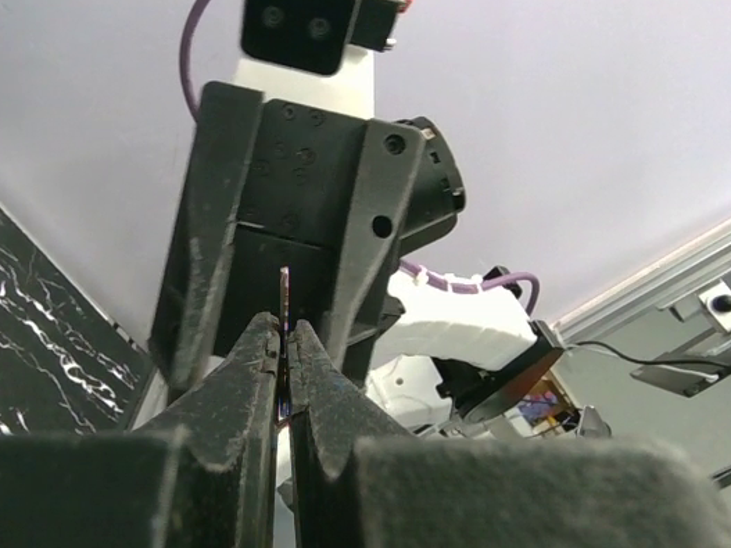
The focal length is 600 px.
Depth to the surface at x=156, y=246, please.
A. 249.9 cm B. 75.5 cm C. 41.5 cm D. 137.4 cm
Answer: B. 75.5 cm
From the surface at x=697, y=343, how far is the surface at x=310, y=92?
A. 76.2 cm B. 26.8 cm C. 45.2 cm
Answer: A. 76.2 cm
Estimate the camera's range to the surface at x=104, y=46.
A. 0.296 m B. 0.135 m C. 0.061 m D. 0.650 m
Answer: D. 0.650 m
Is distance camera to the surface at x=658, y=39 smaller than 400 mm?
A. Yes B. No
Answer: B. No
